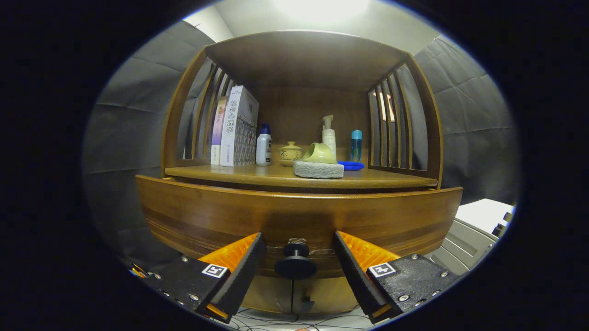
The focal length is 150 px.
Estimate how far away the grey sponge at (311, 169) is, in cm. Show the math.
Real span ≈ 7.5 cm
Opposite edges: (293, 168), (343, 172)
Span in the image = √((343 - 293)² + (172 - 168)²) = 50 px
Distance = focal length · real span / span in the image = 150 · 7.5 / 50 = 22.5 cm
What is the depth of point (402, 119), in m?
0.30
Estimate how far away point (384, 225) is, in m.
0.14
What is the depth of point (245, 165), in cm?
39.5
